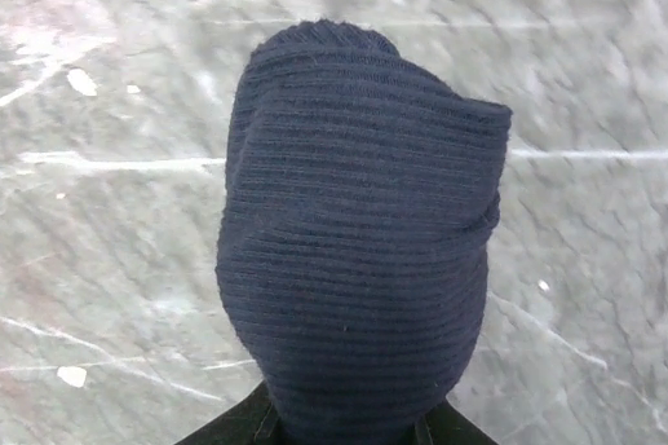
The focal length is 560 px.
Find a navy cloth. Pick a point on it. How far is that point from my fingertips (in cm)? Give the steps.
Where the fingertips would meet: pixel (355, 370), depth ≈ 14.9 cm
Navy cloth: pixel (365, 153), depth ≈ 8.1 cm
Ahead = object depth - fingertip depth = 8.1 - 14.9 = -6.8 cm
Right of the fingertips ≈ 0.4 cm
Down from the fingertips ≈ -4.0 cm
Total distance = sqrt(ahead^2 + right^2 + down^2) = sqrt((-6.8)^2 + 0.4^2 + (-4.0)^2) = 7.9 cm
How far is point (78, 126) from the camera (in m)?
0.18
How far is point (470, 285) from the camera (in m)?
0.10
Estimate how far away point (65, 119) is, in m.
0.18
